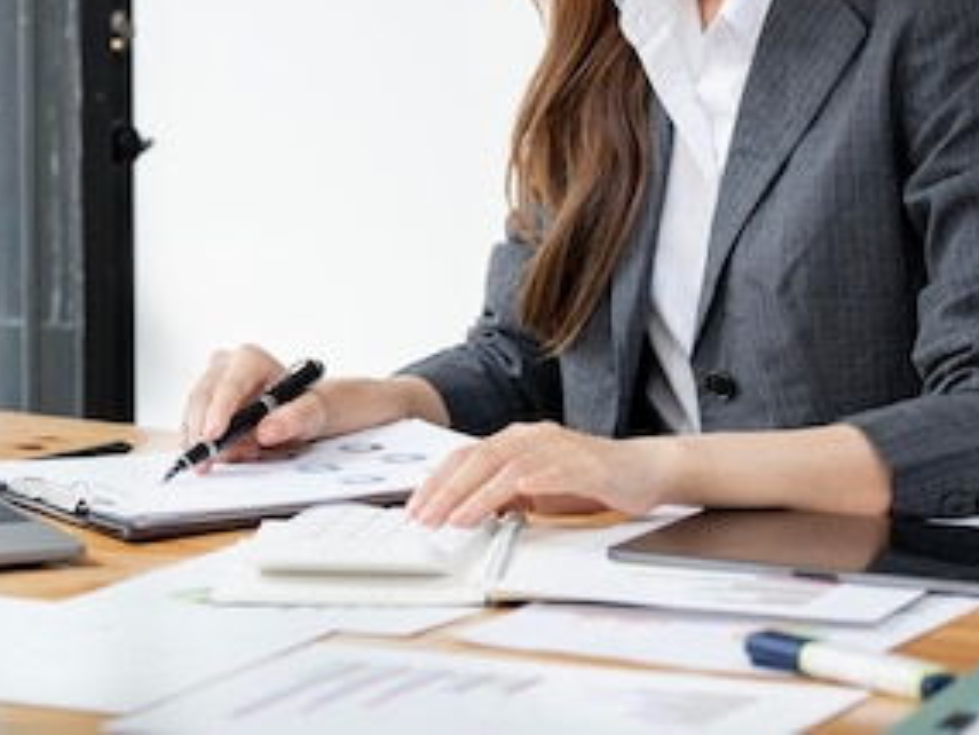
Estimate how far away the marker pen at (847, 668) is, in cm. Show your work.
Opposite edges: (742, 643), (944, 686)
Actual size across the view: about 10.9 cm
Apparent size = sqrt((944 - 742)^2 + (686 - 643)^2) = 207 px
Focal length: about 3080 px
Distance = focal length * actual size / apparent size = 3080 * 10.9 / 207 = 162.2 cm
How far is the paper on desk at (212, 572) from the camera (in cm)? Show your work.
Opposite edges: (125, 580), (473, 614)
Actual size across the view: about 21.2 cm
Apparent size = sqrt((473 - 125)^2 + (614 - 580)^2) = 350 px
Distance = focal length * actual size / apparent size = 3080 * 21.2 / 350 = 186.6 cm
